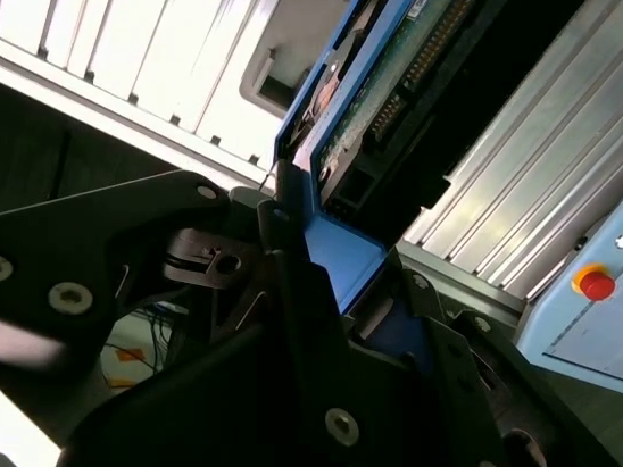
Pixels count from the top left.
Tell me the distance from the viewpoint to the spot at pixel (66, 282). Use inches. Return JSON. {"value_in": 3}
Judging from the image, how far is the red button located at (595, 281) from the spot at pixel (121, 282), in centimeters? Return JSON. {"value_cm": 49}
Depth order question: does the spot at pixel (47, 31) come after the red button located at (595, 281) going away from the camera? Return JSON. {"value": false}
